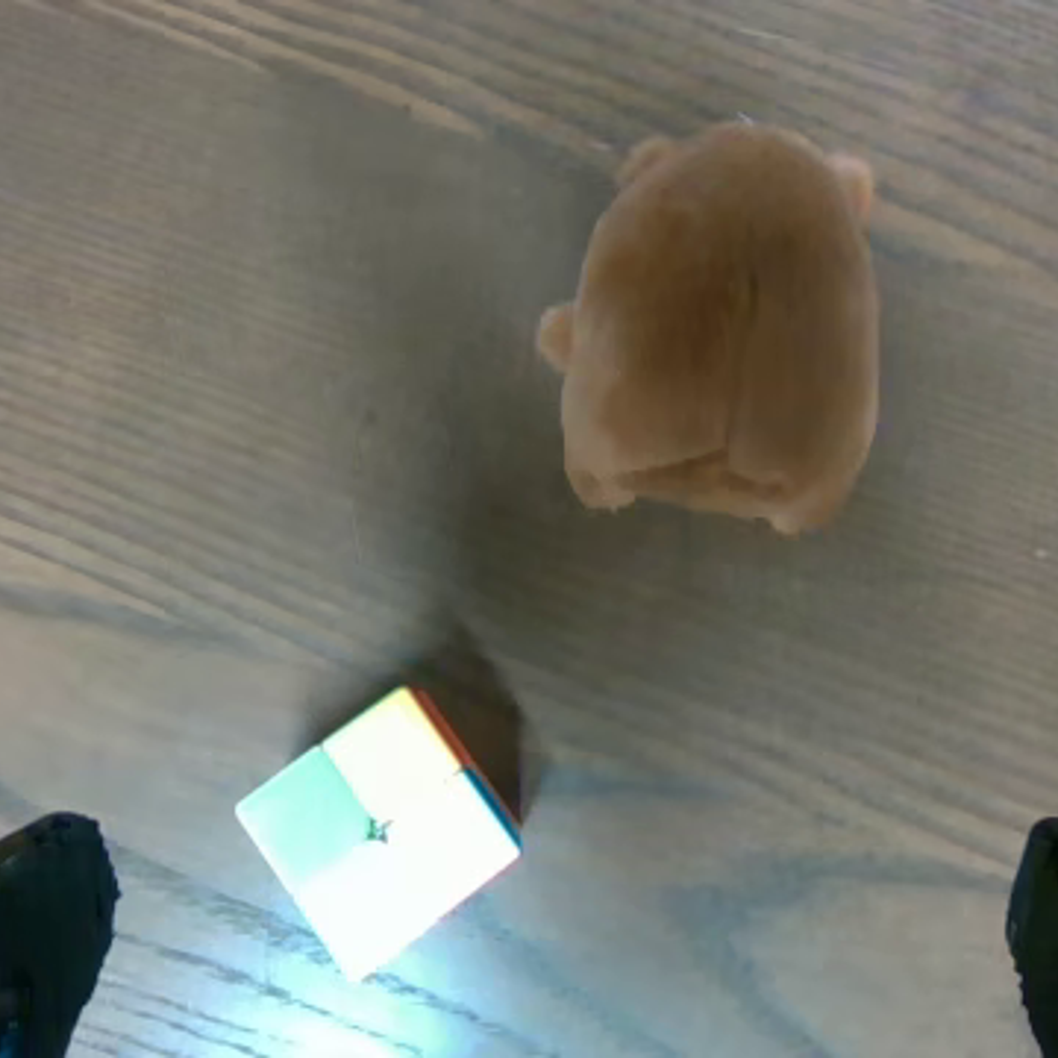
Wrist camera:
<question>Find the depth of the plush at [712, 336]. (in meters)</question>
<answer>Close to 0.227 m.</answer>
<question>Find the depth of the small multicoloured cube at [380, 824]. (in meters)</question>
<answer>Close to 0.224 m.</answer>
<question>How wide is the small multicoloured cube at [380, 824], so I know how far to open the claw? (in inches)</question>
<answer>Maybe 2.0 in.</answer>
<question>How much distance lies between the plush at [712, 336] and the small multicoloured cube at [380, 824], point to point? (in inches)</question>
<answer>Around 5.5 in.</answer>
